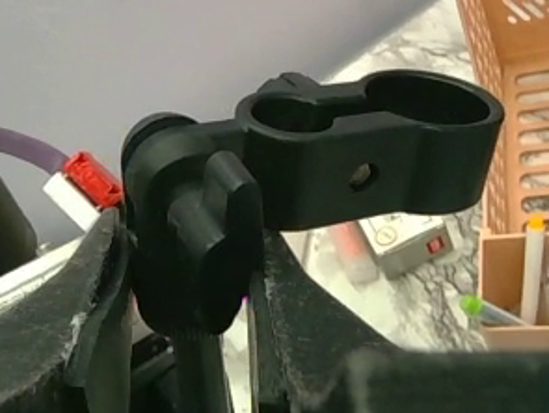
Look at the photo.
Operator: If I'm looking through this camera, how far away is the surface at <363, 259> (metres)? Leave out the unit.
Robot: 0.573
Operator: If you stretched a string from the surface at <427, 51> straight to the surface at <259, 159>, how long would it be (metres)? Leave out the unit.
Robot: 0.630
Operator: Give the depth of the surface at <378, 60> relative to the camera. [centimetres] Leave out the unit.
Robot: 74.5
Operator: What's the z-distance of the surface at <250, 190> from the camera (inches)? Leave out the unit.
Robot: 4.7
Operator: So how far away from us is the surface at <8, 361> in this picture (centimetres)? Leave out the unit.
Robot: 7.7
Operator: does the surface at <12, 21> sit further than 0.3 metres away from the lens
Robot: Yes.
